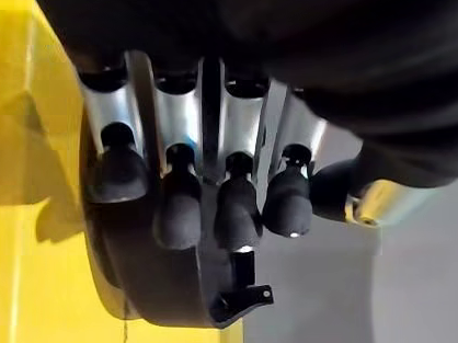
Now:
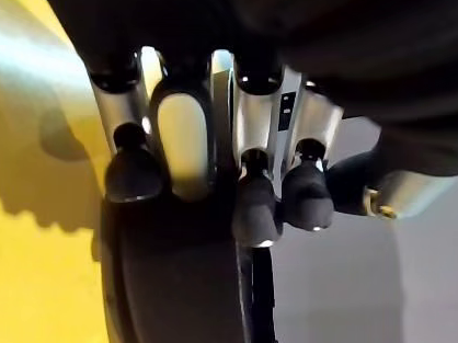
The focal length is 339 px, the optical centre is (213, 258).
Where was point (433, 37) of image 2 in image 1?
on the gripper
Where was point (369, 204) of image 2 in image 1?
on the gripper
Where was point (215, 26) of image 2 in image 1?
on the gripper
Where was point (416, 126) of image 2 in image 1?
on the gripper
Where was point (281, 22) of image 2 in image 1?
on the gripper
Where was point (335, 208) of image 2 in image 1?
on the gripper
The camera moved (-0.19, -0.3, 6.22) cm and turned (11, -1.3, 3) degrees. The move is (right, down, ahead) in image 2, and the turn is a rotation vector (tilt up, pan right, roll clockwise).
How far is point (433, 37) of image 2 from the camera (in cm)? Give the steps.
In image 1: it moves with the camera, so can't triangulate
Depth ≈ 4.2 cm
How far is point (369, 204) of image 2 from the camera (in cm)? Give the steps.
In image 1: it moves with the camera, so can't triangulate
Depth ≈ 10.1 cm
